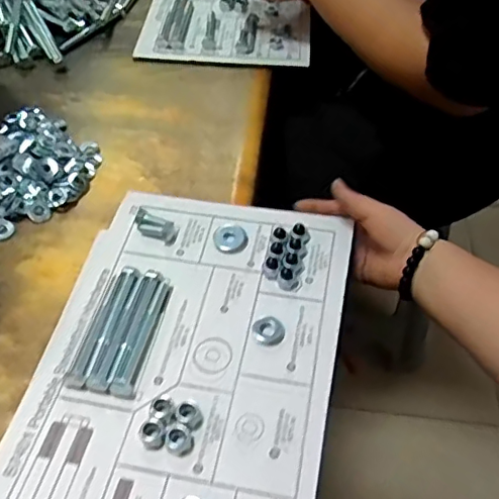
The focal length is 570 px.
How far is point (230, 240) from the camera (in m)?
0.525
